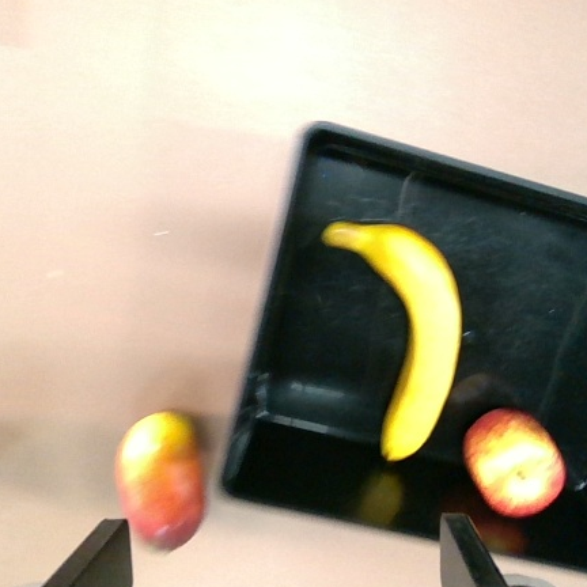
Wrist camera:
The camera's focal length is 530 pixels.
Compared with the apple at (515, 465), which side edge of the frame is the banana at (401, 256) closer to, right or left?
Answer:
left
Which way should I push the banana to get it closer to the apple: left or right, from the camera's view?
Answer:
right
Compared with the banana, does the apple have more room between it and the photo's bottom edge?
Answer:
no
